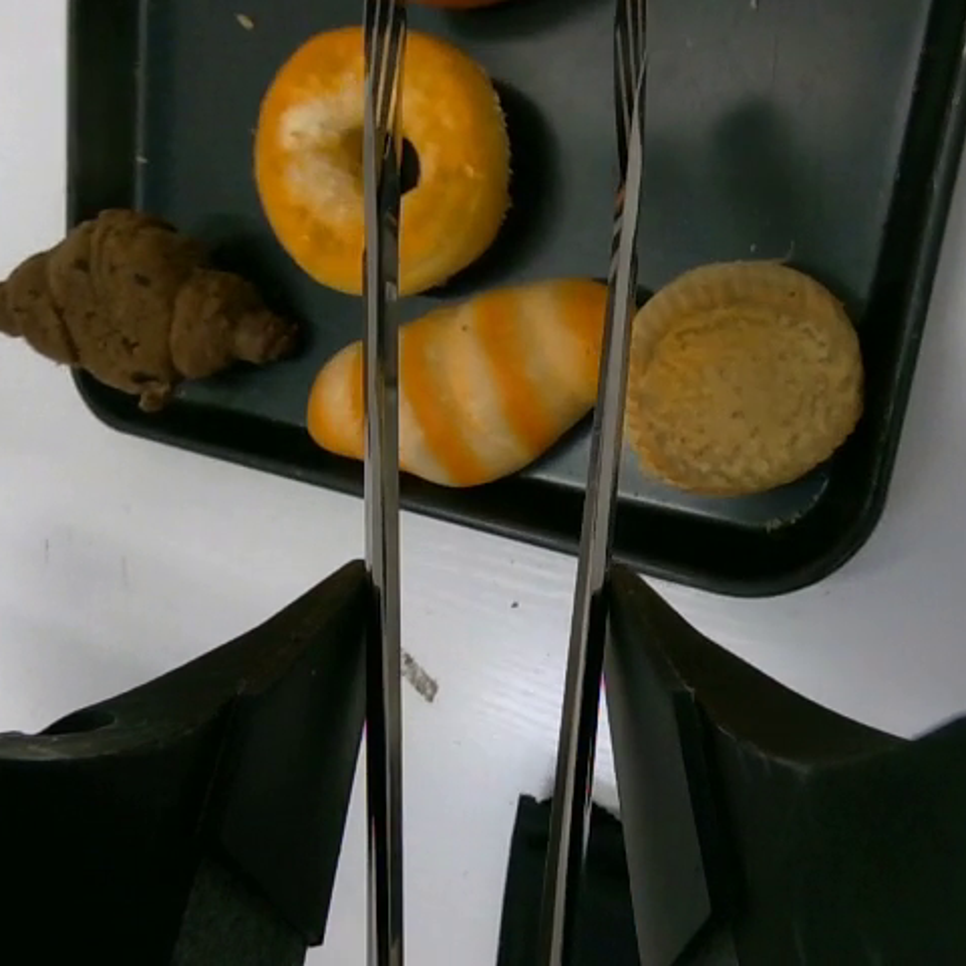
[request] After mirroring the image left-to-right, is the tray at (x=743, y=121) on the left or right side?
[reply] Left.
[request] If the goal is to get the tray at (x=743, y=121) farther from the photo's vertical midline, should I tap its right or left side?
[reply] Left.
[request] Taking the top-left corner as the origin, which would have the maximum y pixel coordinate, the striped loaf at (x=484, y=385) or the donut at (x=453, y=162)?
[reply] The striped loaf.
